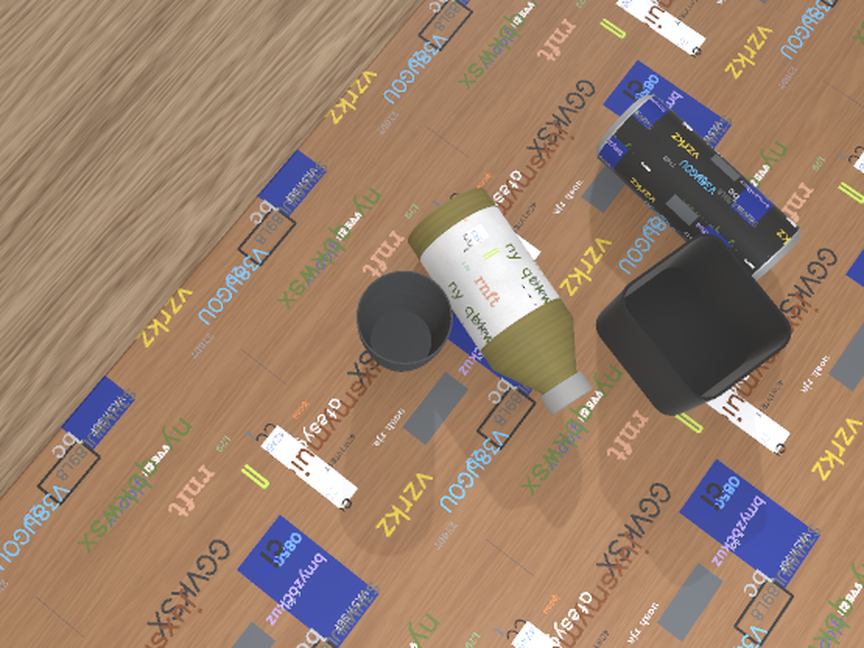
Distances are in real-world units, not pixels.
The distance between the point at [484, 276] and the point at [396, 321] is 7.7 cm.
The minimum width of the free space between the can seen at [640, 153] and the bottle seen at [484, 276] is 8.0 cm.
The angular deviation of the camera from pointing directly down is 14°.
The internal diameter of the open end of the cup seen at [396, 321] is 5.5 cm.
